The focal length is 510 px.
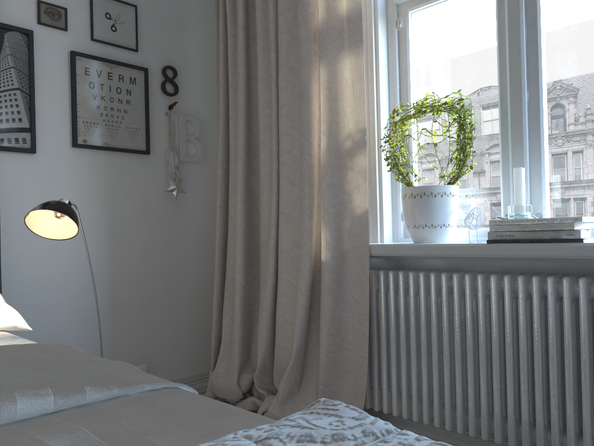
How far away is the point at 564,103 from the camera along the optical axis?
1.74m

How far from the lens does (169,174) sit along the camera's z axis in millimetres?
2569

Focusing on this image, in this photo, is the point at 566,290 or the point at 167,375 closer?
the point at 566,290

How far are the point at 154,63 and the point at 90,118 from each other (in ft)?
1.50

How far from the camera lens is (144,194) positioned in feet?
8.09

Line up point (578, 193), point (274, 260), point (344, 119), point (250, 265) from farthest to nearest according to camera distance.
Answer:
point (250, 265) > point (274, 260) > point (344, 119) > point (578, 193)

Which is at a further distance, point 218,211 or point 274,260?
point 218,211

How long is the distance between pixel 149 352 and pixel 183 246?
0.54 meters

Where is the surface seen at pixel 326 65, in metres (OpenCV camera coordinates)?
(0.11, -0.64, 1.98)

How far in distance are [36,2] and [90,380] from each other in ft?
6.23

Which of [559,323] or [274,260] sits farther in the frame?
[274,260]

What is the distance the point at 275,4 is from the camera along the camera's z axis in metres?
2.20

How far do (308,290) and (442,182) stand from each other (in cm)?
69

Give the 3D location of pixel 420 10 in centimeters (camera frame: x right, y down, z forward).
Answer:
(51, -91, 212)

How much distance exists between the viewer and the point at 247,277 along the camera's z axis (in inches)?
89.4

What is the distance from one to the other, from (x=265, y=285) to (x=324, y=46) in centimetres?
99

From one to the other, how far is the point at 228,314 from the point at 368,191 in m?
0.83

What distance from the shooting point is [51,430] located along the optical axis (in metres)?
0.68

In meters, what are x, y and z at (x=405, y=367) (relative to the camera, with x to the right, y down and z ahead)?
(0.40, 0.50, 1.89)

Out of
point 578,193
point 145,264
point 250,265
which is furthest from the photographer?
point 145,264

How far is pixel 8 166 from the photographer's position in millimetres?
2044

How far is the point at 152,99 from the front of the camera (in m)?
2.51

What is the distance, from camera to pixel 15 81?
6.76 feet
